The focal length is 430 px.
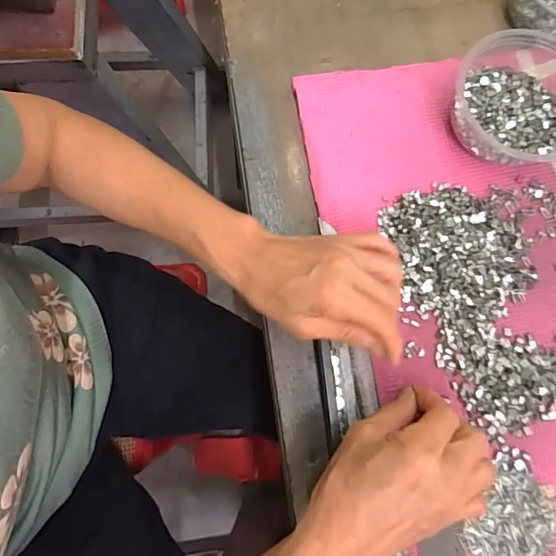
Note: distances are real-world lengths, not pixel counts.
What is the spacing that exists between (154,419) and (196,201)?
14.03 inches

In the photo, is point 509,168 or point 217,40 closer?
point 509,168

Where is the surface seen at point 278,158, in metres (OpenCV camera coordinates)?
(0.000, -0.115, 0.384)

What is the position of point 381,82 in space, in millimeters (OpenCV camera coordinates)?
(100, -192, 389)

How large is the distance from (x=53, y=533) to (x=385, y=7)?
0.647 metres

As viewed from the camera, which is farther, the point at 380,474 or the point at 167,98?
the point at 167,98

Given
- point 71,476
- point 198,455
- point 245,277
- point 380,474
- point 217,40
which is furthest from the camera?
point 217,40

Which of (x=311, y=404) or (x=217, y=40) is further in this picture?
(x=217, y=40)

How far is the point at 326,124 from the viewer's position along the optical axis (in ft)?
1.250

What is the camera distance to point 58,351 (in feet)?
1.288

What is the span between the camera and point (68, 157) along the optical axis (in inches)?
12.47

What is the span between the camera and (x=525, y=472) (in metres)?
0.364

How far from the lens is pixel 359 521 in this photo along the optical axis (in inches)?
11.24

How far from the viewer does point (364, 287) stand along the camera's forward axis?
300 mm

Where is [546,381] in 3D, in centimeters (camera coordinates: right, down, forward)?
(21.0, 7.5, 37.0)

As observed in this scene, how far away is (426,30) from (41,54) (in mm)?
413

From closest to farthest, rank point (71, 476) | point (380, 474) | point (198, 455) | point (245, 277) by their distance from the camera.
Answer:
1. point (380, 474)
2. point (245, 277)
3. point (71, 476)
4. point (198, 455)

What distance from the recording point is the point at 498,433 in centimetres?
36.5

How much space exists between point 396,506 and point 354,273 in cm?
13.8

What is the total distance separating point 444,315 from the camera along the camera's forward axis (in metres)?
0.371

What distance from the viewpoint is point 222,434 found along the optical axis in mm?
1026

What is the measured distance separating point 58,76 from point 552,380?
22.99 inches

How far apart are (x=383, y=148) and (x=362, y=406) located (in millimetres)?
221
